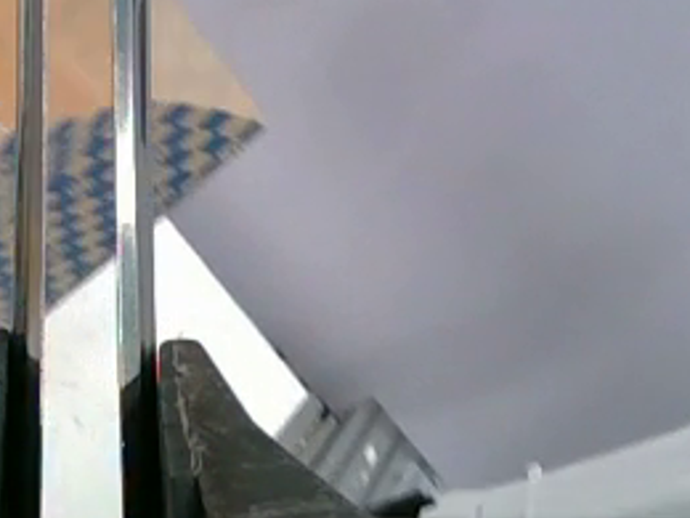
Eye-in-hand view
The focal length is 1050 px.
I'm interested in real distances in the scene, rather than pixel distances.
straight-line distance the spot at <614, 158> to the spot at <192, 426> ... 70.3 centimetres
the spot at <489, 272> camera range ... 83.2 centimetres
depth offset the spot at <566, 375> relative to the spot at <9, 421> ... 71.6 centimetres
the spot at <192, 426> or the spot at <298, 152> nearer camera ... The spot at <192, 426>
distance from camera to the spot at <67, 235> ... 43.2 centimetres
